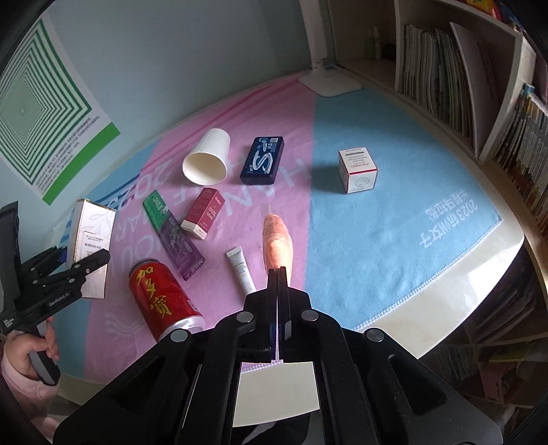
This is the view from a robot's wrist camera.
In this image, the depth of the point at (169, 208) is roughly 0.334 m.
The real-world distance between the point at (375, 83) and the orange packet located at (276, 243) is approximately 0.530 m.
Measured in 3D, the distance from the point at (399, 320) to the towel located at (393, 239) is 0.096 m.
Of the two, the towel located at (393, 239) and the orange packet located at (276, 243), the farther is the towel.
Looking through the camera, the point at (295, 305) is about 0.090 m away.
